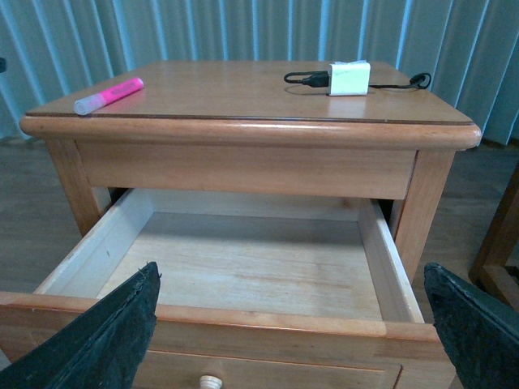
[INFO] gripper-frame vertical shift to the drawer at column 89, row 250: down by 16 centimeters
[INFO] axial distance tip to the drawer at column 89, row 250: 21 centimeters
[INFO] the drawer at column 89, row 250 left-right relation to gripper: left
